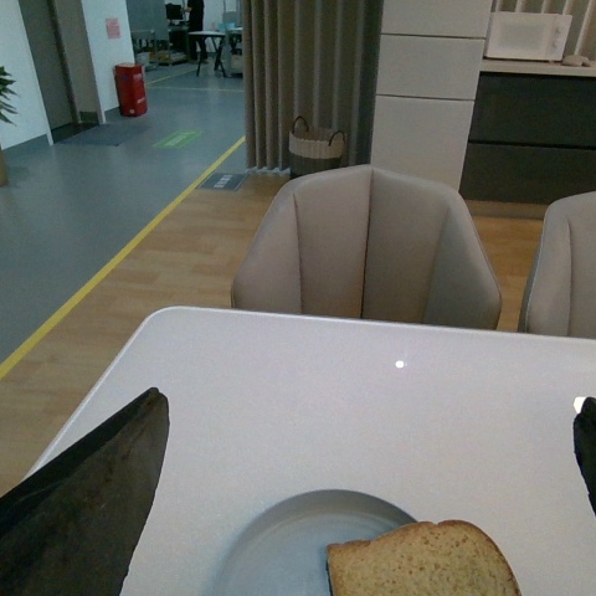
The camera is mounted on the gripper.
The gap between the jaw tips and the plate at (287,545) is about forty centimetres.
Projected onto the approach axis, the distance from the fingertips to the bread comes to sixteen centimetres.
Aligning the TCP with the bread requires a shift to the right.
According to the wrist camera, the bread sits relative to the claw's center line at thirty-one centimetres down.
